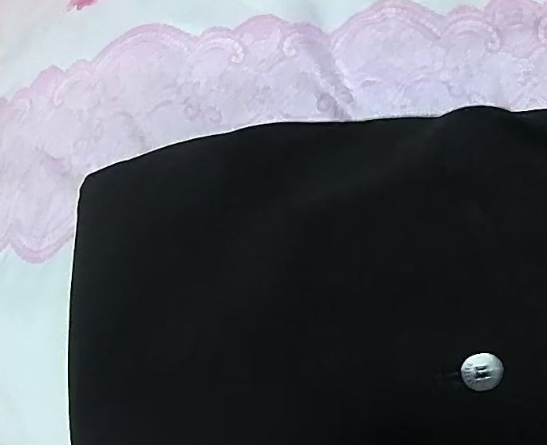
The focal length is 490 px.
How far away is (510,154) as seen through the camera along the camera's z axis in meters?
0.19

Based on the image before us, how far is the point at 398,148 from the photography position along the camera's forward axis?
0.685 ft

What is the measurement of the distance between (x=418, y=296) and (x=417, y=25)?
6.19 inches

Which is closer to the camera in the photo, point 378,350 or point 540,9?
point 378,350

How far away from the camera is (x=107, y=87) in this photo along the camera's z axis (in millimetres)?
283

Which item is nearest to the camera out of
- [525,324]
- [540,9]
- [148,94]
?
[525,324]

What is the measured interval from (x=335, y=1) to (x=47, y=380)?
25.5cm

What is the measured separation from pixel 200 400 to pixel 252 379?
0.077ft

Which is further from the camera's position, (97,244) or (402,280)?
(97,244)

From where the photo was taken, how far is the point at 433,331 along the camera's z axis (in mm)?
169

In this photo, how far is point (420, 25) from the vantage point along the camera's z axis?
0.812 feet

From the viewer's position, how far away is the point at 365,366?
17.1 centimetres

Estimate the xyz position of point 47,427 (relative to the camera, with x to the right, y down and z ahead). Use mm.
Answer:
(-119, 92, 213)

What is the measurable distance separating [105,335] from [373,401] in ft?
0.40

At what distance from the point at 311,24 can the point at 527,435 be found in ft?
0.77

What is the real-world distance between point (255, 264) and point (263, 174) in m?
0.04

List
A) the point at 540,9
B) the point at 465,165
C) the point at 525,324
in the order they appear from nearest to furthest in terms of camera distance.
the point at 525,324, the point at 465,165, the point at 540,9

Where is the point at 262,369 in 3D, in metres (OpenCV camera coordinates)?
(-0.005, 0.055, 0.181)

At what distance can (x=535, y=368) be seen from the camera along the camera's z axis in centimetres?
15.3

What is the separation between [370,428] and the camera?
160mm

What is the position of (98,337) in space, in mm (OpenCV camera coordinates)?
(-82, 47, 211)

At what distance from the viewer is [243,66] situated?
262 millimetres

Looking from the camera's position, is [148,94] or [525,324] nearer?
[525,324]
